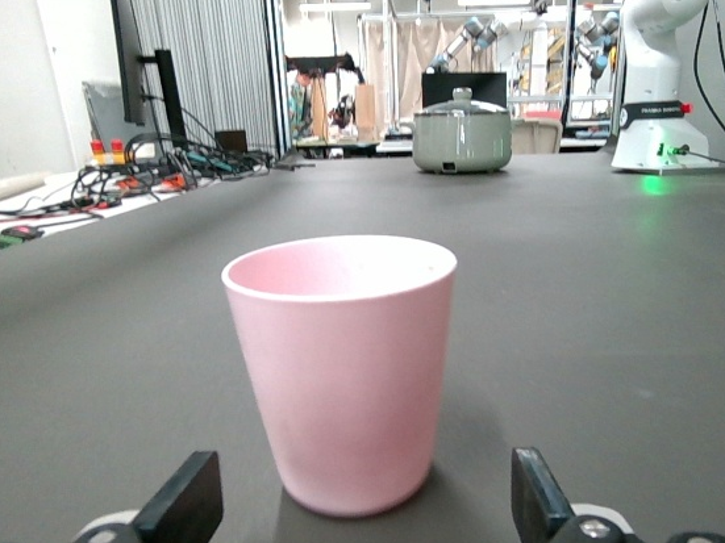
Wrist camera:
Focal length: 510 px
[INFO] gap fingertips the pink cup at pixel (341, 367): 46 mm
